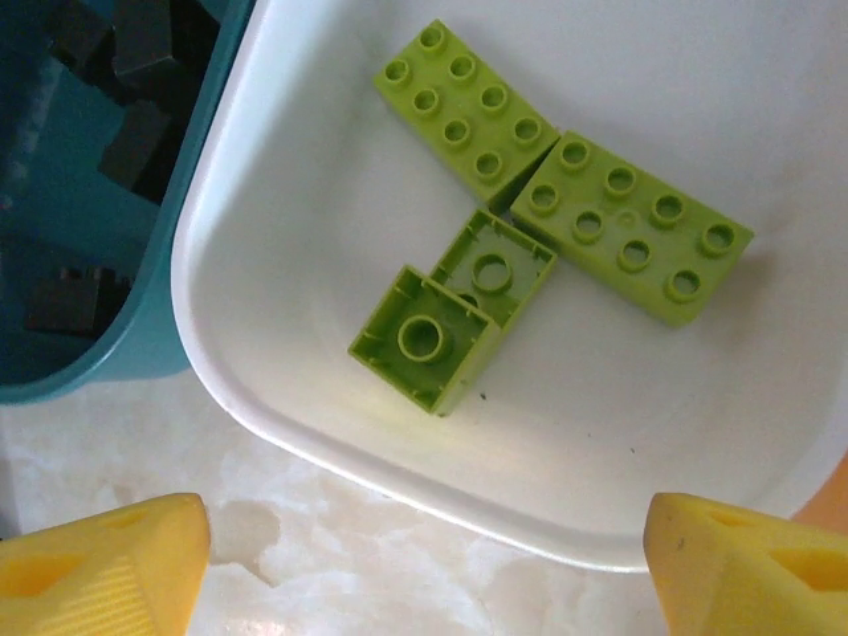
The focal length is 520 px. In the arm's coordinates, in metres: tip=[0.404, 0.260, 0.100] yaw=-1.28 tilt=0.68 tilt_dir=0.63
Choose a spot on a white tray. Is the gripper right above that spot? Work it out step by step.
White tray: pixel (298, 424)
Where the gripper would land: (453, 501)
Error right in the picture ≈ -0.039 m
Error up in the picture ≈ 0.017 m
Picture right, in the arm's axes = (cos(yaw), sin(yaw)) = (cos(-1.28), sin(-1.28)) = (0.287, -0.958)
Picture up, in the arm's axes = (-sin(yaw), cos(yaw)) = (0.958, 0.287)
Move = error right × picture right + error up × picture up = -0.039 × (0.287, -0.958) + 0.017 × (0.958, 0.287) = (0.005, 0.042) m
Goal = tip + move = (0.404, 0.260) + (0.005, 0.042) = (0.409, 0.302) m
Length of the move = √(0.005² + 0.042²) = 0.042 m
Lined up (within 0.02 m)? 0.042 ≥ 0.02, so no
